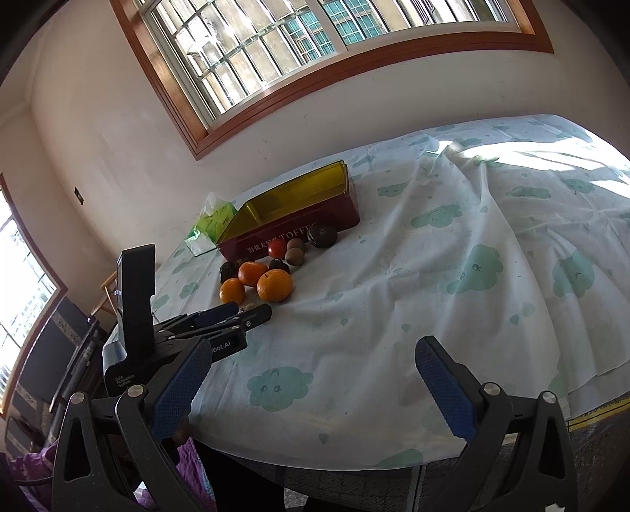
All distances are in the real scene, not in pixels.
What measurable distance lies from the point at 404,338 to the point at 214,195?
535mm

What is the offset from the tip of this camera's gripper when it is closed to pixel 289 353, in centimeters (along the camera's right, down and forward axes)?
(-2.3, 4.3, 8.5)

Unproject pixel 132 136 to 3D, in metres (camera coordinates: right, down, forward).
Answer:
(-1.027, -0.743, 0.929)

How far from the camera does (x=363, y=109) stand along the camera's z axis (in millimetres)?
651

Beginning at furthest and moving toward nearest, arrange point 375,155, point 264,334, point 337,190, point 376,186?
point 375,155 → point 337,190 → point 376,186 → point 264,334

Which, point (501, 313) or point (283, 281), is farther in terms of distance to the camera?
point (283, 281)

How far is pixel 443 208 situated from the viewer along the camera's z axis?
0.271m

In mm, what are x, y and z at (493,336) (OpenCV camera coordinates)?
(127, 49, 132)

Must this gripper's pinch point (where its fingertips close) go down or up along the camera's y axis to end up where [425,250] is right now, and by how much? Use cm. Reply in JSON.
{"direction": "up", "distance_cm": 5.5}

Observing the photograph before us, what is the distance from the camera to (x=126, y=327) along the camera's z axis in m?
0.132

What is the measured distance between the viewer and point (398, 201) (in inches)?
12.82

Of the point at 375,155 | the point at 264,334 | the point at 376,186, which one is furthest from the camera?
the point at 375,155

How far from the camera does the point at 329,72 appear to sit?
0.580 m

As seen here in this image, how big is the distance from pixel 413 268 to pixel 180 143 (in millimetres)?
1166

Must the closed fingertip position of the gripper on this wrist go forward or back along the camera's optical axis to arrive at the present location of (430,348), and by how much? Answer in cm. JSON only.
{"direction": "back", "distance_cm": 3.7}

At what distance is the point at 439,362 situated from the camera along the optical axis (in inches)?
3.26

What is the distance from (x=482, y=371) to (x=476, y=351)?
0.056ft

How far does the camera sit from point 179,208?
48.16 inches

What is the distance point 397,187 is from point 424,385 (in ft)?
1.032

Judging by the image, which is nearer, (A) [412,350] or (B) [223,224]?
(A) [412,350]

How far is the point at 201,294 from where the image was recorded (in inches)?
15.24

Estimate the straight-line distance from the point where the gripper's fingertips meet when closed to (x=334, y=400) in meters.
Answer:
0.070

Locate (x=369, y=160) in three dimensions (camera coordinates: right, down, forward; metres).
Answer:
(0.129, -0.250, 0.517)

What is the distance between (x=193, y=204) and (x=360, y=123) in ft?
3.131

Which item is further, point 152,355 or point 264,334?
point 264,334

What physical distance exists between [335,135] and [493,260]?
739 mm

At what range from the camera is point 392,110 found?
0.625 meters
